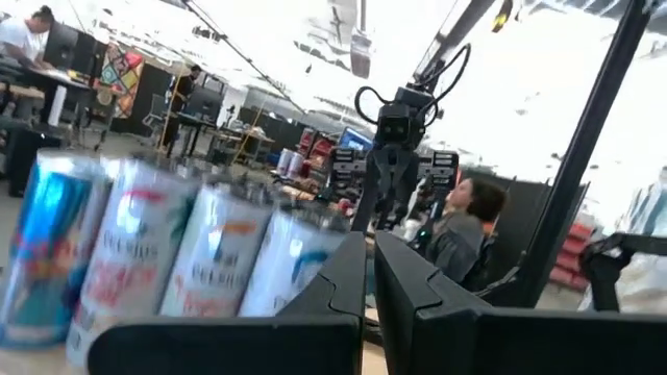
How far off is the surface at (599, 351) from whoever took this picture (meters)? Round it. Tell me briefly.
The camera sees the surface at (599, 351) at a depth of 0.04m.
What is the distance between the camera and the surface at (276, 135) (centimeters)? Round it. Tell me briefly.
Looking through the camera, the surface at (276, 135) is about 536cm away.
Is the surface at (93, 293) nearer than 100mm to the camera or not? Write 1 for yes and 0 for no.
0
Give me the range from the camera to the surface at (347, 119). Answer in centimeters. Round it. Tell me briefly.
The surface at (347, 119) sits 526cm from the camera.
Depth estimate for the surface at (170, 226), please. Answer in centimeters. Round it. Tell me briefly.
Measured from the camera, the surface at (170, 226) is 23cm away.
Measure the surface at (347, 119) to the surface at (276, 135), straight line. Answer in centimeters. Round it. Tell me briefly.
distance from the surface at (347, 119) to the surface at (276, 135) is roughly 115cm
